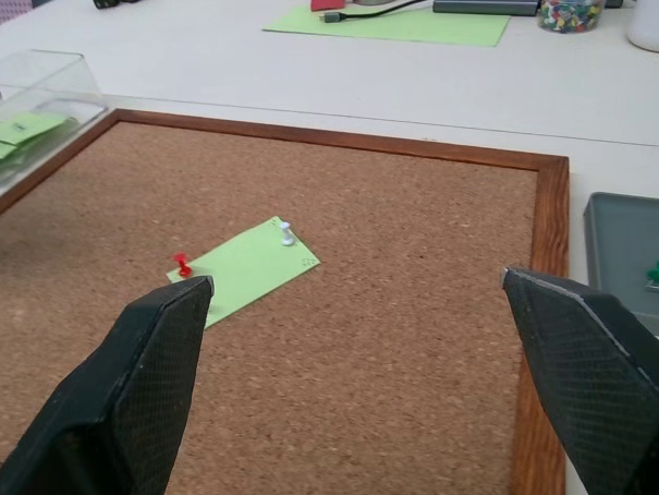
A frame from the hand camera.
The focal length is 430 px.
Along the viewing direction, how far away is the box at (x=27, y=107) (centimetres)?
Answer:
Roughly 36.1 cm
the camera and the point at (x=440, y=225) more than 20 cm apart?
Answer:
Yes
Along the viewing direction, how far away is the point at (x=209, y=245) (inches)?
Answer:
Roughly 10.2 in
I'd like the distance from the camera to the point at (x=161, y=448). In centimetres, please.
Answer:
Roughly 7.2 cm
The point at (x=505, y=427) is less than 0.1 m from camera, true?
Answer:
No
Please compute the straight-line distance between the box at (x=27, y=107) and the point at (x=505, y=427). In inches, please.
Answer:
Roughly 16.9 in
